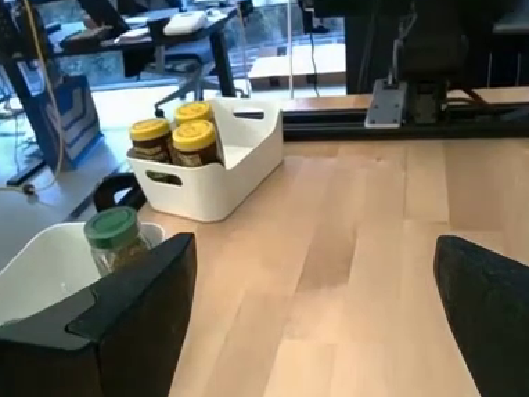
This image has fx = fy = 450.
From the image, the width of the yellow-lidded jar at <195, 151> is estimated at five centimetres.
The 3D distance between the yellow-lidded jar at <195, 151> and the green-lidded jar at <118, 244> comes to seventeen centimetres.
